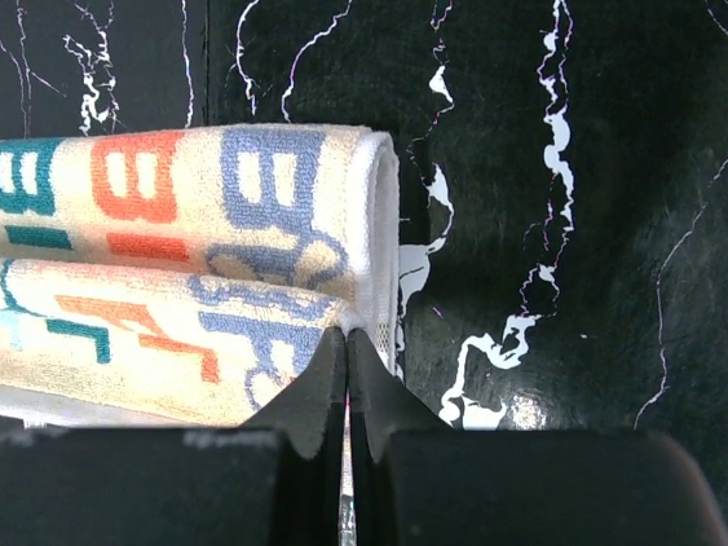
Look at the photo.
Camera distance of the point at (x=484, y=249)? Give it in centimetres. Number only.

17.3

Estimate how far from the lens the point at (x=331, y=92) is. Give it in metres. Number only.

0.180

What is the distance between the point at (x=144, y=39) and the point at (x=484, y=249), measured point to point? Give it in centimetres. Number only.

15.8

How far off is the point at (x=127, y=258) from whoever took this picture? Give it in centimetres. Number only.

19.8

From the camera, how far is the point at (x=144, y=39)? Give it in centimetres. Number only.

20.2

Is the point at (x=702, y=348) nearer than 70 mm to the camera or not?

no

